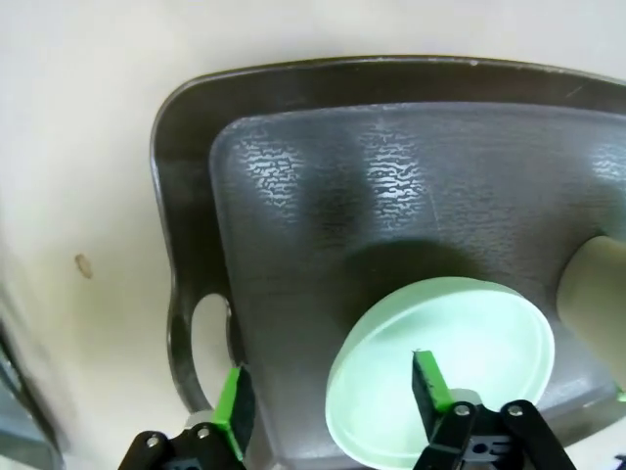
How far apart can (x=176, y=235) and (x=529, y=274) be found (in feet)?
0.65

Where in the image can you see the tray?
(391, 176)

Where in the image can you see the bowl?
[440,362]

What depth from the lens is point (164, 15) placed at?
0.13 meters

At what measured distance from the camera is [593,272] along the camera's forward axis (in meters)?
0.16

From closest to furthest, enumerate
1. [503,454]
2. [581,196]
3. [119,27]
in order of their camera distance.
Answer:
[503,454], [119,27], [581,196]

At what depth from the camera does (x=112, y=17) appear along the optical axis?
0.409ft

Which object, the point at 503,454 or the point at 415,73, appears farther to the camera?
the point at 415,73

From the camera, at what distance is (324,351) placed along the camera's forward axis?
7.36 inches

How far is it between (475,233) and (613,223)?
123mm

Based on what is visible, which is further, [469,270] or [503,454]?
[469,270]

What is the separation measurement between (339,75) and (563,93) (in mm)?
132

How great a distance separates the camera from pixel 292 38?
5.45 inches

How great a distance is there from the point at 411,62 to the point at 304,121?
2.25 inches

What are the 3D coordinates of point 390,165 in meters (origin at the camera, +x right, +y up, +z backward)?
(0.038, 0.035, -0.158)

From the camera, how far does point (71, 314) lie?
0.557 feet

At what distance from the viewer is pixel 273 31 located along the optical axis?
0.449 feet

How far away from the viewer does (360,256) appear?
0.17 metres

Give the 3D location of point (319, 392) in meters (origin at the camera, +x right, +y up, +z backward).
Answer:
(0.007, -0.088, -0.197)
